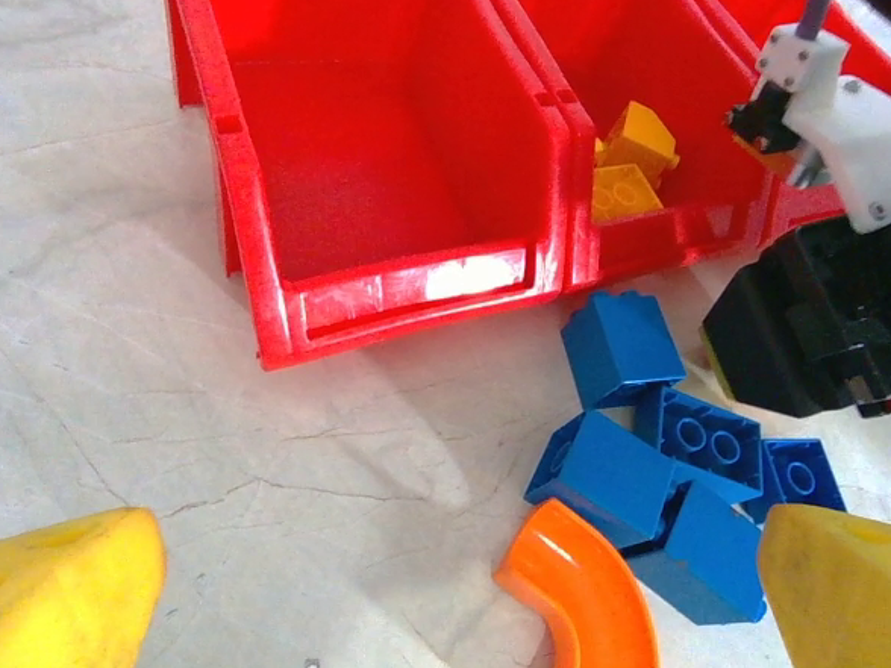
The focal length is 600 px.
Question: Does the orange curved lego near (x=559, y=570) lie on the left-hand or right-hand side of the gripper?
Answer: Looks like right.

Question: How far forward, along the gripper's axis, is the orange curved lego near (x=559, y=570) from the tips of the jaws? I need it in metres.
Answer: The orange curved lego near (x=559, y=570): 0.08 m.

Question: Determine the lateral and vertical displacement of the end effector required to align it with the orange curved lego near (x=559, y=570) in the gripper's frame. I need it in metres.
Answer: Go 0.04 m to the right and 0.10 m down.

